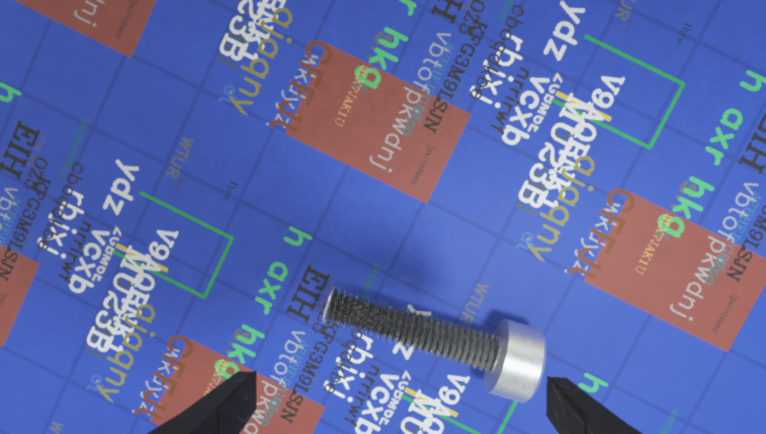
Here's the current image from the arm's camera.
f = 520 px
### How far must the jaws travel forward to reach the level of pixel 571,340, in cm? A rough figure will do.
About 13 cm.

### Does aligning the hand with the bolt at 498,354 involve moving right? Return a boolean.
true

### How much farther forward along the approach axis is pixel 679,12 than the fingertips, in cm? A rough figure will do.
12 cm more.

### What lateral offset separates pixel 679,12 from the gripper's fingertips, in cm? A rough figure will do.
It's 15 cm to the right.

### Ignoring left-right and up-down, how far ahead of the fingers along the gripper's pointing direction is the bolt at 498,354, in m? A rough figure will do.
Still 0.10 m.

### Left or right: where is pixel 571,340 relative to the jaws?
Right, as far as I can tell.

